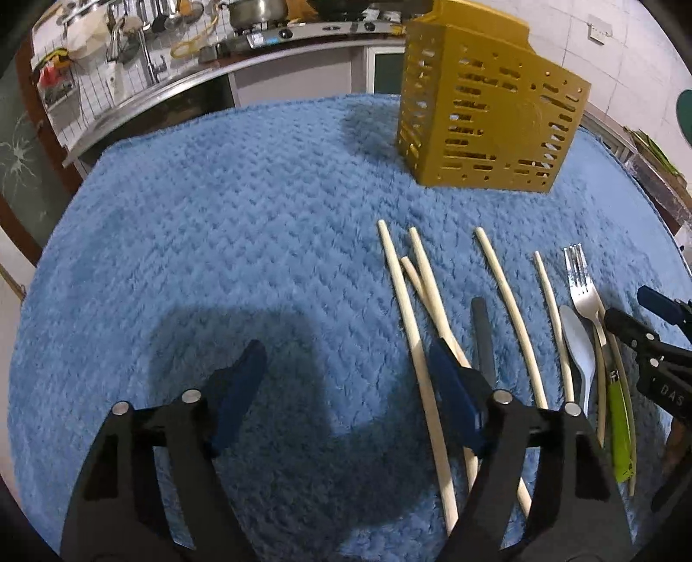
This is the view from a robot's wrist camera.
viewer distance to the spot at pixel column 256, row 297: 145 millimeters
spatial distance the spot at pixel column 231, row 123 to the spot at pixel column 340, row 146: 167 millimeters
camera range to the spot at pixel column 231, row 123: 280 millimeters
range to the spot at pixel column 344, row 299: 144 millimeters
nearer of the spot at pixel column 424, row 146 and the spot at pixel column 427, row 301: the spot at pixel column 427, row 301
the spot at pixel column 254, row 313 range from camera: 140 millimeters
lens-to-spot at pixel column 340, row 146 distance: 230 millimeters
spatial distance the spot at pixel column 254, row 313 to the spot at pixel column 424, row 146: 162 millimeters
